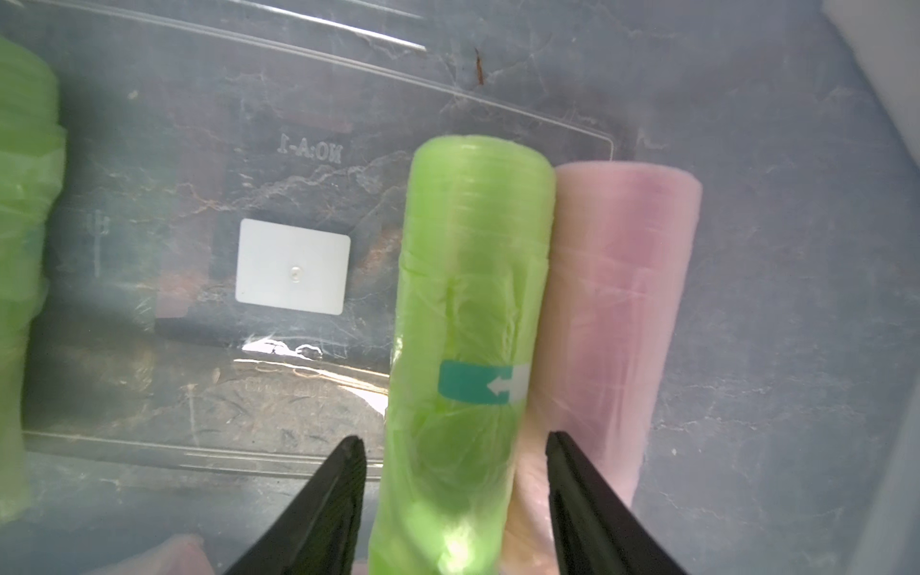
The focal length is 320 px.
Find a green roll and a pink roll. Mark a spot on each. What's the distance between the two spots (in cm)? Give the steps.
Green roll: at (480, 194), depth ≈ 8.9 cm
Pink roll: at (627, 206), depth ≈ 9.8 cm
Offset in the image plane ≈ 4.6 cm
Depth offset = 9.8 - 8.9 = 0.9 cm
Distance = sqrt(offset in the image plane^2 + depth offset^2) = sqrt(4.6^2 + 0.9^2) = 4.7 cm
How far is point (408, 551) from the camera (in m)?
0.10
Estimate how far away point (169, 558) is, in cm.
14.2
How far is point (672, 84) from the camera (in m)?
0.14
